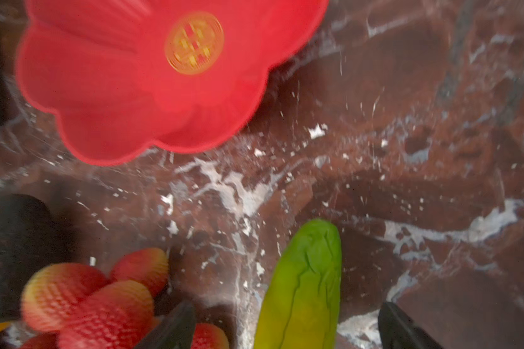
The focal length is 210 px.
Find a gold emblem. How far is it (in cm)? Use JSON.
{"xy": [194, 42], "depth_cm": 20.5}
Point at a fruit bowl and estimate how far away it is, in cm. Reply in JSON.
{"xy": [143, 74], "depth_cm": 21.0}
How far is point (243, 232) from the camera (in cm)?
17.2
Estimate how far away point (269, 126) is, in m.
0.181
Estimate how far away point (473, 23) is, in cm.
16.4
